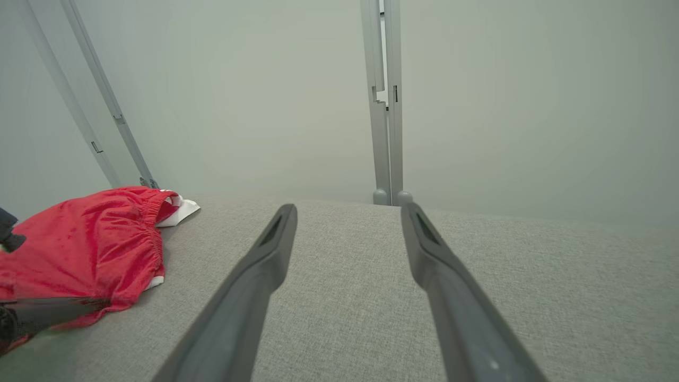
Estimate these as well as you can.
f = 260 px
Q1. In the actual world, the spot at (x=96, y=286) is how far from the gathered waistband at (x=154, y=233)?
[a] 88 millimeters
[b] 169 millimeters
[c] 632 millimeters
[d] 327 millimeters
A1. [a] 88 millimeters

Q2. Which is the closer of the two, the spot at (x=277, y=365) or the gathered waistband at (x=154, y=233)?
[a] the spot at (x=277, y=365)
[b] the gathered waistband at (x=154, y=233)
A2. [a] the spot at (x=277, y=365)

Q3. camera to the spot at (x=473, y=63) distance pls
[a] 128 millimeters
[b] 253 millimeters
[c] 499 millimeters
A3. [c] 499 millimeters

